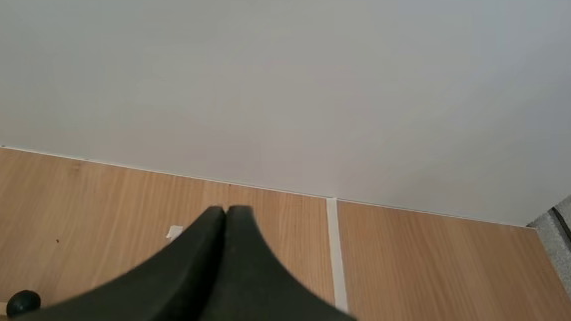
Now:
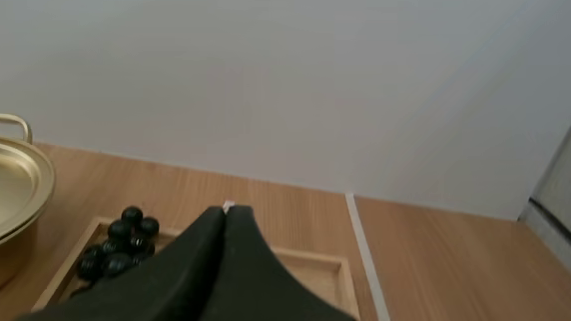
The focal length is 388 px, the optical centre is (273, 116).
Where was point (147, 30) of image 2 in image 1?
[22, 2]
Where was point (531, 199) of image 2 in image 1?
[553, 209]
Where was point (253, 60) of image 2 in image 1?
[200, 51]
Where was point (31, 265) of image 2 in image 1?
out of view
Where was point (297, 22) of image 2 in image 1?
[270, 2]
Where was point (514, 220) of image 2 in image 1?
[523, 227]
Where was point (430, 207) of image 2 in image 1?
[427, 212]
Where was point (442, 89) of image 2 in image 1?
[478, 99]
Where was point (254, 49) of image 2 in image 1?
[200, 37]
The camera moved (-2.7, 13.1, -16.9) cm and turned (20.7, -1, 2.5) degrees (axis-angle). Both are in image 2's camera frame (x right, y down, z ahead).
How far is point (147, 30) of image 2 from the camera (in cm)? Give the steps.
Same point in image 1: (22, 2)
Lens distortion: small
With the camera's turn undone = (22, 2) rotated by (-20.7, 1, -2.5) degrees = (38, 156)
Shift in y = 156 - 30 = 126 px
Pixels from centre = 156 - 116 = 40 px
Depth = (focal length * move down - pixels from centre * move ahead) / shift = (388 * 13.1 - 40 * (-16.9)) / 126 = (5082.8 - (-676)) / 126 = 5758.8 / 126 = 45.7 cm
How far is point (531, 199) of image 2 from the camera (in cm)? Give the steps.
Same point in image 1: (553, 209)
Lens distortion: small
With the camera's turn undone = (553, 209) rotated by (-20.7, 1, -2.5) degrees = (620, 366)
Shift in y = 366 - 199 = 167 px
Pixels from centre = 366 - 116 = 250 px
Depth = (focal length * move down - pixels from centre * move ahead) / shift = (388 * 13.1 - 250 * (-16.9)) / 167 = (5082.8 - (-4225)) / 167 = 9307.8 / 167 = 55.7 cm
